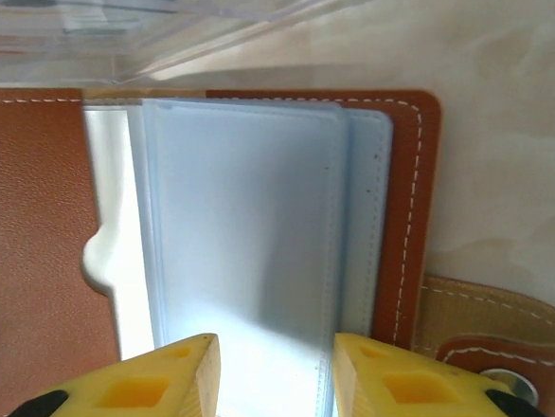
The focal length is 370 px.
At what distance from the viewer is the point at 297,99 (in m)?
0.090

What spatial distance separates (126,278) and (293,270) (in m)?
0.062

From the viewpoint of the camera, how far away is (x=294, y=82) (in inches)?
3.60

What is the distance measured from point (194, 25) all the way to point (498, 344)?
10.8 cm

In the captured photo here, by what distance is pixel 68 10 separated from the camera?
0.224 ft

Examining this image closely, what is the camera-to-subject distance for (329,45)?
0.279 feet

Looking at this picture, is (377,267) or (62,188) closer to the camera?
(377,267)

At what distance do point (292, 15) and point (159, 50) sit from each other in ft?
0.143

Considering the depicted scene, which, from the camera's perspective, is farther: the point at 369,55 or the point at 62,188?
the point at 62,188

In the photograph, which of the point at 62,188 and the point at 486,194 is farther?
the point at 62,188

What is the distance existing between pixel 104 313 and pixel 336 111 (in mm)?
100

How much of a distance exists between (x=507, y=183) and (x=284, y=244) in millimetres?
50

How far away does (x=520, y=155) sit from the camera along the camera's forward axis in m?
0.073

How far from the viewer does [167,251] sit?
0.111 meters

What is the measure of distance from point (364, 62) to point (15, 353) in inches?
5.22

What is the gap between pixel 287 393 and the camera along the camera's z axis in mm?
104

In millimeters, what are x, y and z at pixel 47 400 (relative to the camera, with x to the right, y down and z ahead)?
(-38, 32, 61)

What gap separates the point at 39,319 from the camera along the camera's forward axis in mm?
115

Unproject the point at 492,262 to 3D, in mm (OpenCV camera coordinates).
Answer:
(46, 12, 80)

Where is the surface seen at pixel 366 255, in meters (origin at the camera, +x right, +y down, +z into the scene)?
(0.020, 0.011, 0.085)

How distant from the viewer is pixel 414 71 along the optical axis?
78 mm
